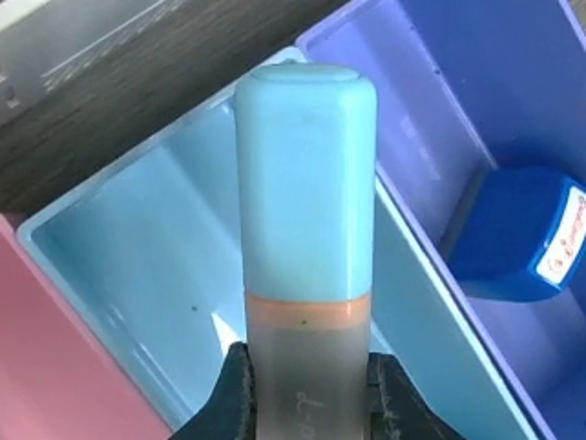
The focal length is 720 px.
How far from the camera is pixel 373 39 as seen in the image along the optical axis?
251mm

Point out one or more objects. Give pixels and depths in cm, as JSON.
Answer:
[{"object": "highlighter", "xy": [305, 198], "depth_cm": 12.4}, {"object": "blue block", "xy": [524, 232], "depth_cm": 21.8}, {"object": "purple-blue bin", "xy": [484, 35], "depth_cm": 22.7}, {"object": "light-blue bin", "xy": [146, 261], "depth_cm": 23.1}]

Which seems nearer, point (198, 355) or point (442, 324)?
point (442, 324)

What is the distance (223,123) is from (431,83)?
0.077m

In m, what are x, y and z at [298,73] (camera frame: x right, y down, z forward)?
(0.001, -0.024, 0.122)

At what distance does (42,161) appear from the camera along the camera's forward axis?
22.3cm

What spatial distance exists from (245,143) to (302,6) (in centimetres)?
13.5

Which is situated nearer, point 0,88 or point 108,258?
point 0,88

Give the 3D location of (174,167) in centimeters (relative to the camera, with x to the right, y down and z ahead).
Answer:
(-3.7, -1.6, 23.3)

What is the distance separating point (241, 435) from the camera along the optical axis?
0.319 ft

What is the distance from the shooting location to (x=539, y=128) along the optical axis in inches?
9.11

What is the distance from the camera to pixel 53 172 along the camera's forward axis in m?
0.224

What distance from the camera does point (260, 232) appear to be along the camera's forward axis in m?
0.127

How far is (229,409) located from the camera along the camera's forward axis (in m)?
0.107

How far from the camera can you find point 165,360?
0.233m

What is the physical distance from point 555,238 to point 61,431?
163mm

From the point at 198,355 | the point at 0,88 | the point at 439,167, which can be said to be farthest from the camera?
the point at 439,167

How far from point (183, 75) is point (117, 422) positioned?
11.3cm
